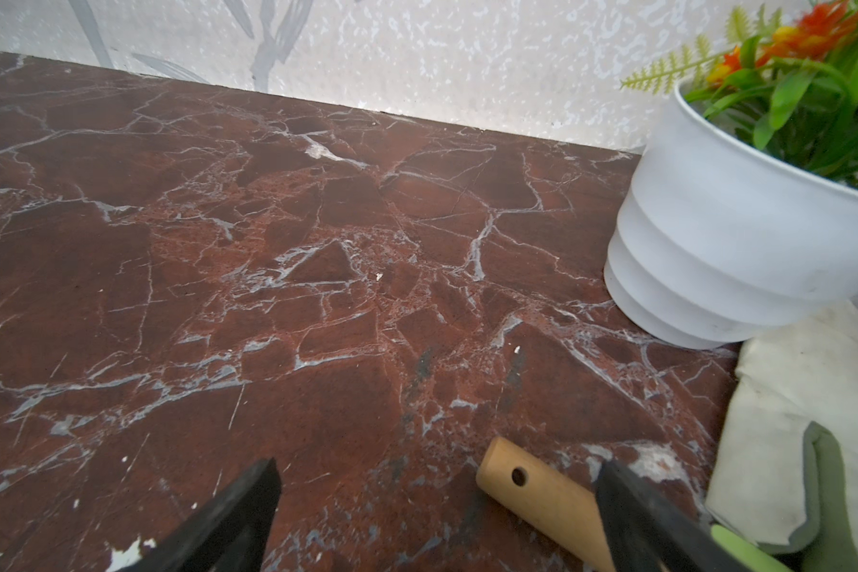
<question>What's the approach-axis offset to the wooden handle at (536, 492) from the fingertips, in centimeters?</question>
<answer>2.2 cm</answer>
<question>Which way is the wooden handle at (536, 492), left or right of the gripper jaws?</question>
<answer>Right</answer>
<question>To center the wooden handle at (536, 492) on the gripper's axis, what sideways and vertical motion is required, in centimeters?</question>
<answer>4.4 cm to the right, 4.2 cm down</answer>
